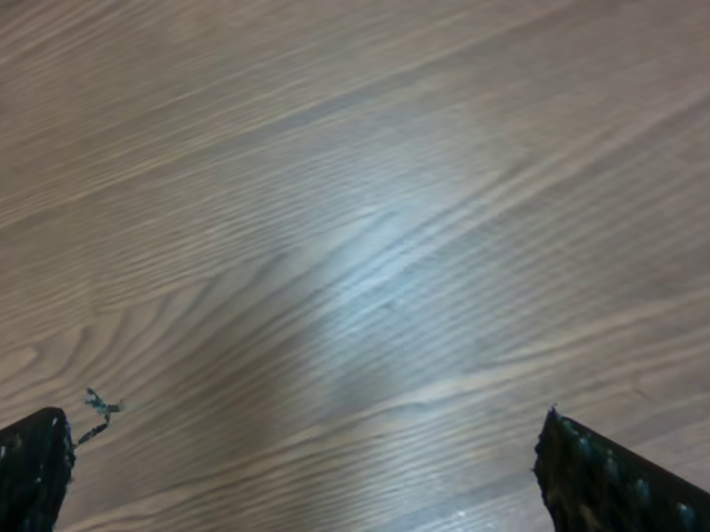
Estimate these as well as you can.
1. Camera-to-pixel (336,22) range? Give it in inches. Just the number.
14.1
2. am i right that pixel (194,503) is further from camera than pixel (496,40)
no
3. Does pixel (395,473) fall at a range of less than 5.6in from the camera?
no
